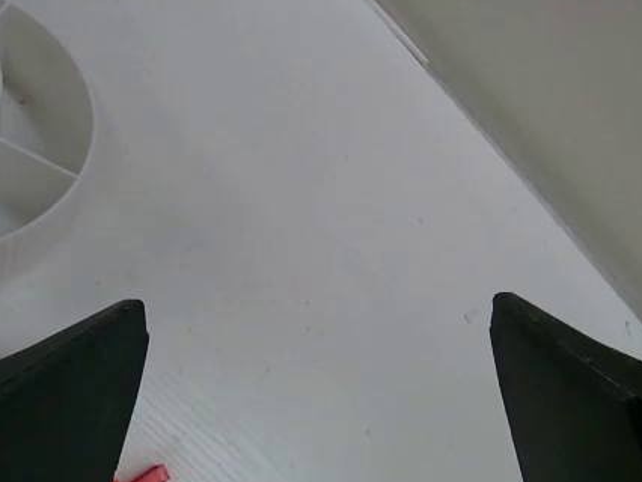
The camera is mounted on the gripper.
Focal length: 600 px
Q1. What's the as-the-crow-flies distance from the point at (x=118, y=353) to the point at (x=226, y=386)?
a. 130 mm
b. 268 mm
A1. b

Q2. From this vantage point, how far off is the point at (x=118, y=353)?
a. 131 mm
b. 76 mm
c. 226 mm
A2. a

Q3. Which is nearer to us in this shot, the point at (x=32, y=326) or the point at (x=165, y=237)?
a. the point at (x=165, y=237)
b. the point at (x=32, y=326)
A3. b

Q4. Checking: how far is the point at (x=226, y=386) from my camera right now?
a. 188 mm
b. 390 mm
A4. b

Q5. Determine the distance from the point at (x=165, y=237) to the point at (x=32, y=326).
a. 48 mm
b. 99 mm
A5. b

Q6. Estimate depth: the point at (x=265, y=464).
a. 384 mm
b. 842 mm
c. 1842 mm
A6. a

